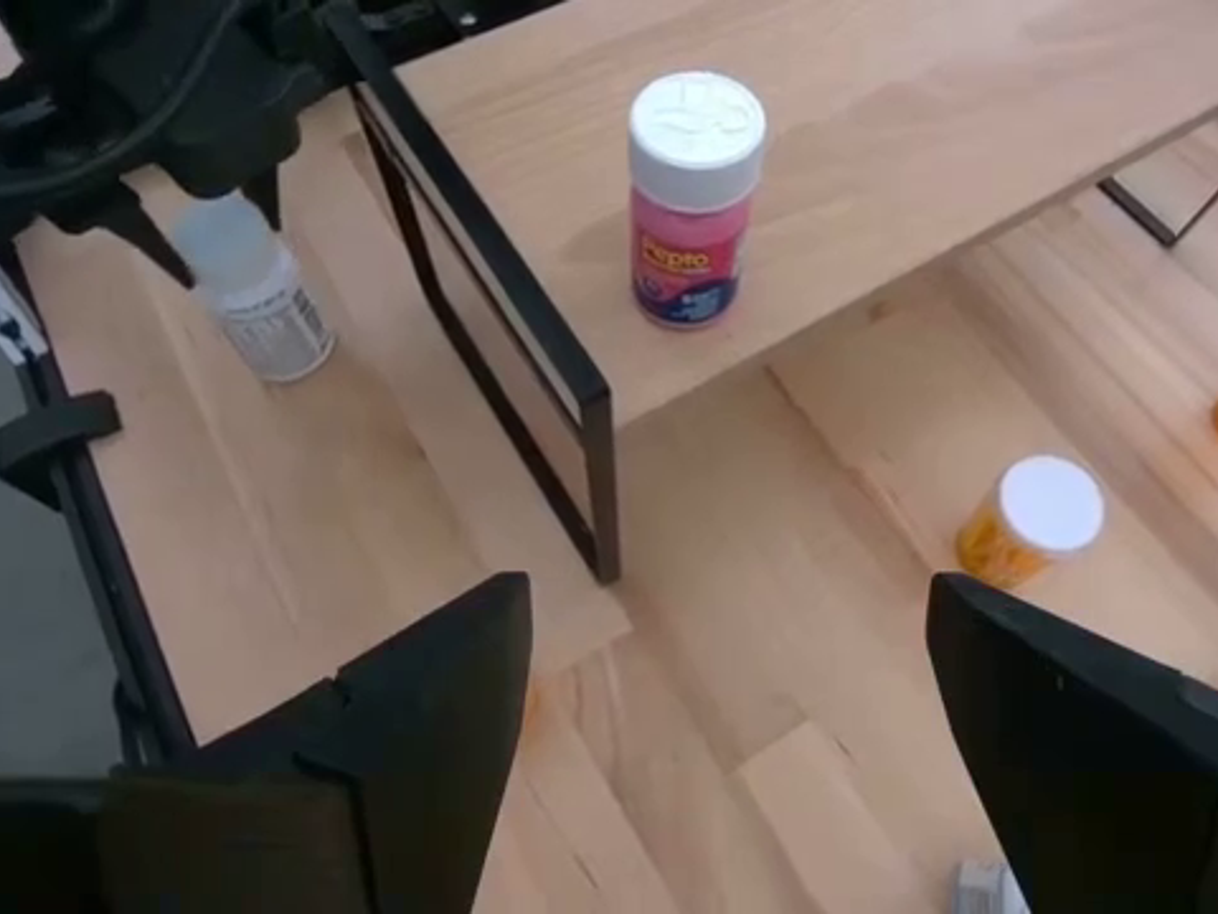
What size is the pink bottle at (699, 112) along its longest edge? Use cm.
8.0 centimeters

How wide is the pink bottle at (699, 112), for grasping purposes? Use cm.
3.4 centimeters

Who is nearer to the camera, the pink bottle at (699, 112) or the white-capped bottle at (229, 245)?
the pink bottle

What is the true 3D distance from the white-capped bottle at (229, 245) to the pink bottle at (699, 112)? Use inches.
9.7 inches

